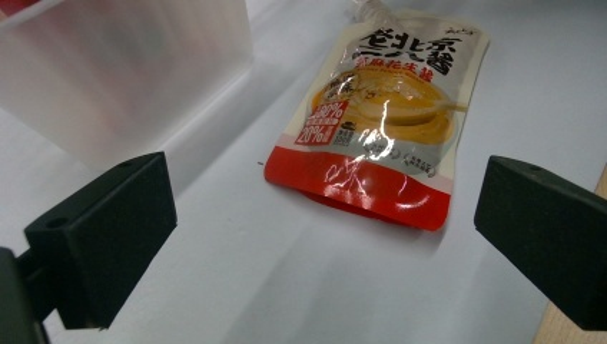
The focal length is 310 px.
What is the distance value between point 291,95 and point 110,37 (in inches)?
4.03

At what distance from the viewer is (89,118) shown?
0.488ft

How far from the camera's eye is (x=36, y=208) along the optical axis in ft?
0.586

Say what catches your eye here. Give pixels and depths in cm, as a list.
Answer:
- sauce pouch [380,122]: 15.5 cm

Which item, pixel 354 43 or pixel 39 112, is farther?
pixel 354 43

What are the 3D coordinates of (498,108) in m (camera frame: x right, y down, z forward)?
(0.111, -0.037, 0.176)

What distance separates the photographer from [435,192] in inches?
5.51

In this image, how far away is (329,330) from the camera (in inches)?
4.97

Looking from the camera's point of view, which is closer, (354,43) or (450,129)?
(450,129)

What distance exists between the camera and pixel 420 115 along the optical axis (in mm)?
156

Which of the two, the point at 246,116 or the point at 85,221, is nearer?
the point at 85,221

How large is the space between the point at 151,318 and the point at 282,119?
0.409 ft

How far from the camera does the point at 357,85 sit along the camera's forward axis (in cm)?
17.3

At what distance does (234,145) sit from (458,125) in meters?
0.126

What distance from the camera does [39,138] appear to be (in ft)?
0.693

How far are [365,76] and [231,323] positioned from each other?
0.142 meters

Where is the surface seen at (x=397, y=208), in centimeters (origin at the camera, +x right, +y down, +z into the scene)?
(4.1, 1.6, 13.7)

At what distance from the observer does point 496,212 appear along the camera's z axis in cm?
8.4
